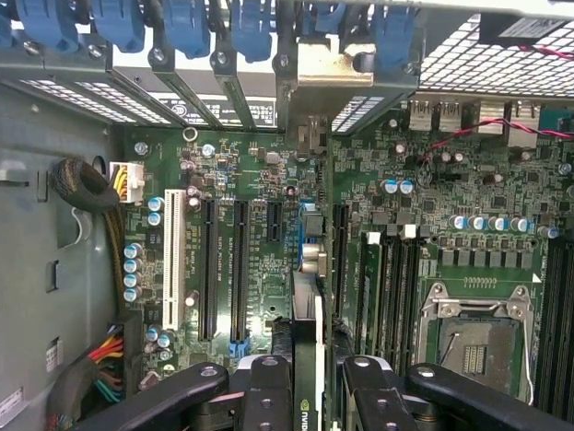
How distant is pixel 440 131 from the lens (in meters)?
0.214

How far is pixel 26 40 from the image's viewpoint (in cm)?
11.5

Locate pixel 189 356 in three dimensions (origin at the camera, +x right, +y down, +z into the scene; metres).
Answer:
(-0.064, 0.092, 0.235)

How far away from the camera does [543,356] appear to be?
0.238m

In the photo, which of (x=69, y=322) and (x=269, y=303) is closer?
(x=69, y=322)

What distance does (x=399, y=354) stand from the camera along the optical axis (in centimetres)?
23.6

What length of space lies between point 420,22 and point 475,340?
0.205 metres

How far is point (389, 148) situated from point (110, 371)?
213 mm

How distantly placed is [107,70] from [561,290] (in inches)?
11.15

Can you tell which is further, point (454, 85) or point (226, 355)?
point (226, 355)

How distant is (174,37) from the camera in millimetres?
106

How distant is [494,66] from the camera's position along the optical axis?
153 mm

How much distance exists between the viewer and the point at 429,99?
202mm

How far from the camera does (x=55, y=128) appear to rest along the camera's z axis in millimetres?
168

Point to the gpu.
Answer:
(309, 362)

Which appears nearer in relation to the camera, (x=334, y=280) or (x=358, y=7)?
(x=358, y=7)

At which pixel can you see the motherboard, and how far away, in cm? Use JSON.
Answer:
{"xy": [271, 177], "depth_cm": 22.9}

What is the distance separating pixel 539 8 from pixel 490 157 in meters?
0.169

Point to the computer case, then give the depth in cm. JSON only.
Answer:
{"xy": [50, 271], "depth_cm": 17.0}

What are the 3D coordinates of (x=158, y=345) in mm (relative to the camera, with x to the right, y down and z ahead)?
(-81, 83, 229)
